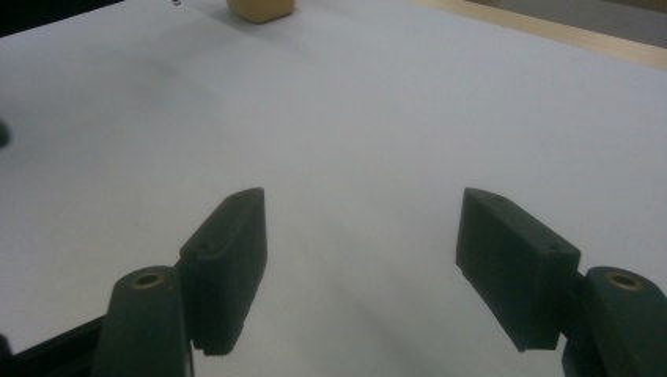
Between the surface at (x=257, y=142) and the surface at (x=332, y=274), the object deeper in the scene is the surface at (x=257, y=142).
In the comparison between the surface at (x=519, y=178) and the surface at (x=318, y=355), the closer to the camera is the surface at (x=318, y=355).
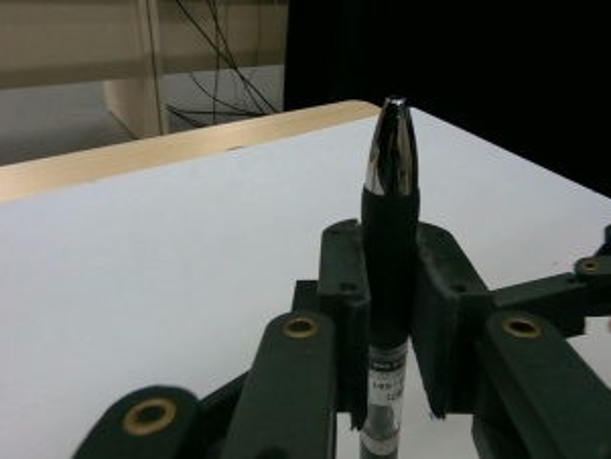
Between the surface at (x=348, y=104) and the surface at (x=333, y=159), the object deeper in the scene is the surface at (x=348, y=104).
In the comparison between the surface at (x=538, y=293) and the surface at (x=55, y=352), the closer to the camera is the surface at (x=538, y=293).
